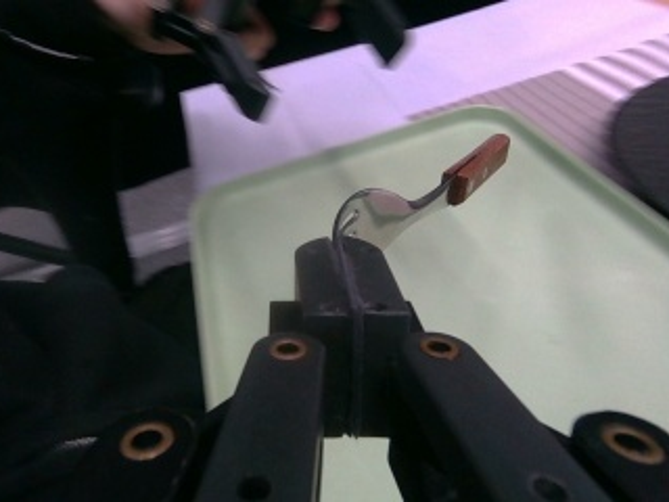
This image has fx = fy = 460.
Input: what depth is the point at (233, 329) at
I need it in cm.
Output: 27.3 cm.
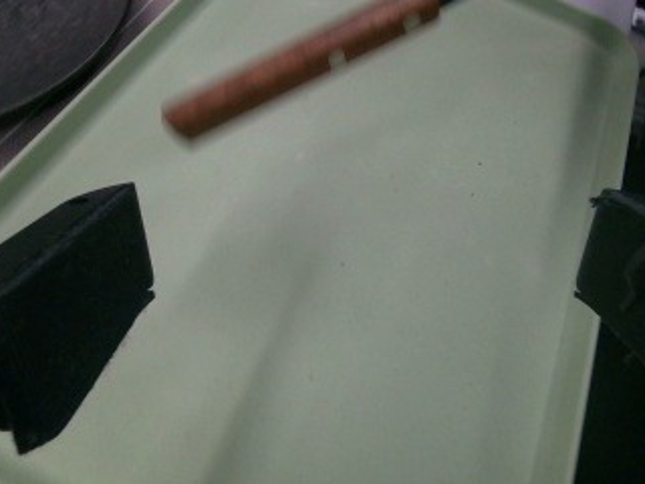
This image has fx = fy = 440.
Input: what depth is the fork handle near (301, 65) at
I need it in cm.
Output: 14.1 cm.
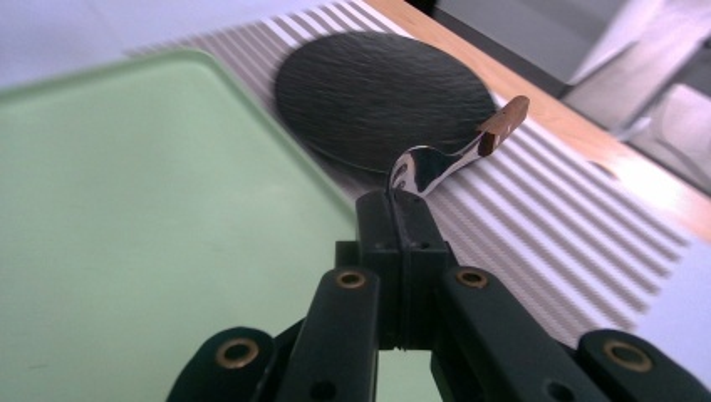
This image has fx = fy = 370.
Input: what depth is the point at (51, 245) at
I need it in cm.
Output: 22.2 cm.
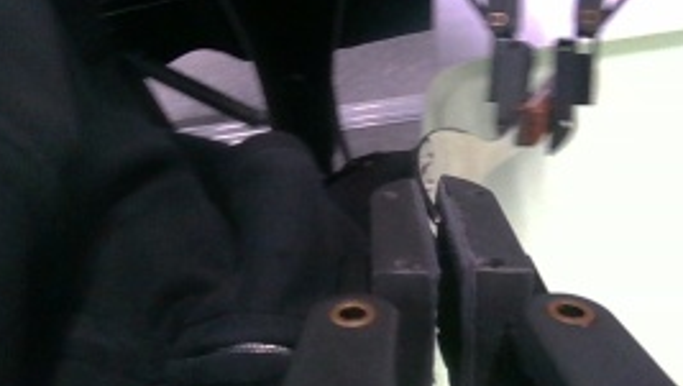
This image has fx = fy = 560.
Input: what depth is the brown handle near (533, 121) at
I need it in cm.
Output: 19.9 cm.
